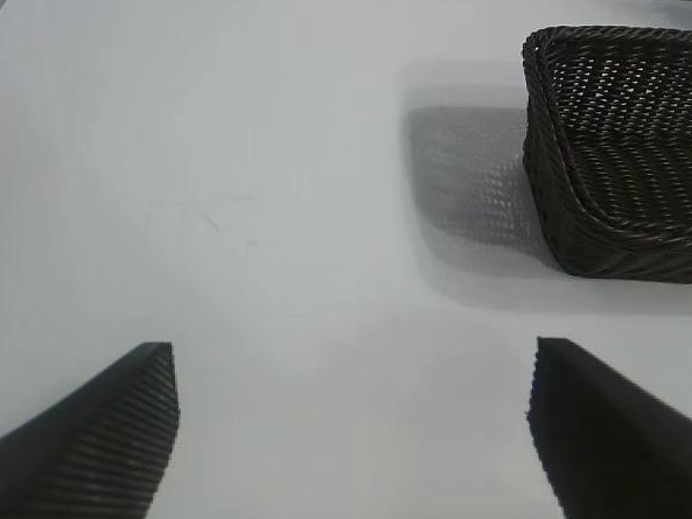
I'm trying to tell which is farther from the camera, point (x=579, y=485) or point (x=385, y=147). point (x=385, y=147)
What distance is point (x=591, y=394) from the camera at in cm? 9.9
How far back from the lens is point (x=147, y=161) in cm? 47.5
